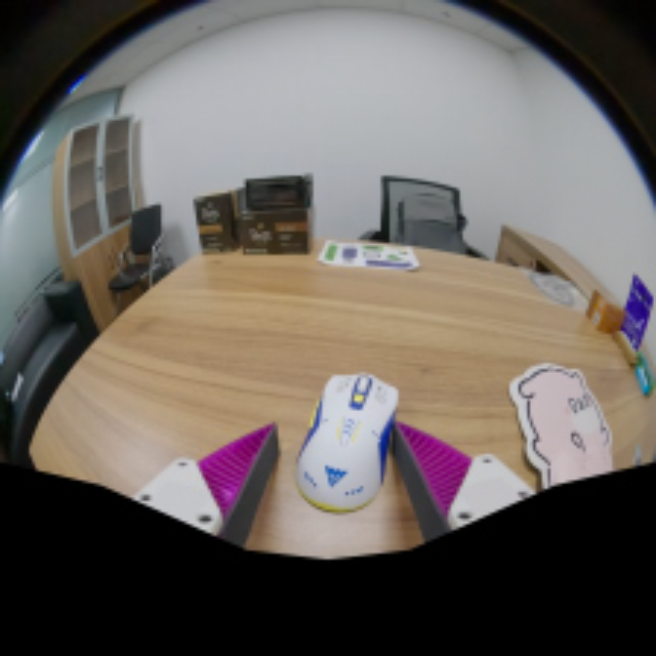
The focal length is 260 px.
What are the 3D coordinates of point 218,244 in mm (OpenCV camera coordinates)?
(-261, -196, 545)

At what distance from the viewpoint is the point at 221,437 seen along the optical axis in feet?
0.63

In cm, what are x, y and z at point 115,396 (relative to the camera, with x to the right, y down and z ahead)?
(-25.0, 8.2, 21.1)

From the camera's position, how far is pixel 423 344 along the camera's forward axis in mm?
295

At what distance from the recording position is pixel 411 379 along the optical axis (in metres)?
0.25

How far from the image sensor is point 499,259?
1.19m

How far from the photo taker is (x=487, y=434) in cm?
18.9

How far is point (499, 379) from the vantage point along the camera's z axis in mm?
243

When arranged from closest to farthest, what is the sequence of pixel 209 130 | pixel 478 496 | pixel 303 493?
pixel 478 496
pixel 303 493
pixel 209 130

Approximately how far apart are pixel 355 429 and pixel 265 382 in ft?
0.41

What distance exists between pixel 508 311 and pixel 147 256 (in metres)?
2.39

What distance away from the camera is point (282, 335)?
1.013 ft

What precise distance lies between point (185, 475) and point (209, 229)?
0.57 m

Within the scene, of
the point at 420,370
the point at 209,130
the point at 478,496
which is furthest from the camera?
the point at 209,130

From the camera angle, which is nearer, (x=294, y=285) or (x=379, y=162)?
(x=294, y=285)

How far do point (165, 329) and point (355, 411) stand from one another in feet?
0.99

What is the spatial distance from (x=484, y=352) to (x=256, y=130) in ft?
6.10

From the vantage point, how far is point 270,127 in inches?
50.87

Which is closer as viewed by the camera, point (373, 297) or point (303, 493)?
point (303, 493)

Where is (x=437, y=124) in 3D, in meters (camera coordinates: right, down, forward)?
(0.687, -1.275, 1.098)

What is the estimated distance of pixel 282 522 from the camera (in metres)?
0.14

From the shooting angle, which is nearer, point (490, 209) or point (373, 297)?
point (373, 297)

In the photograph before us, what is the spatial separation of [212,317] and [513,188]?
1914mm
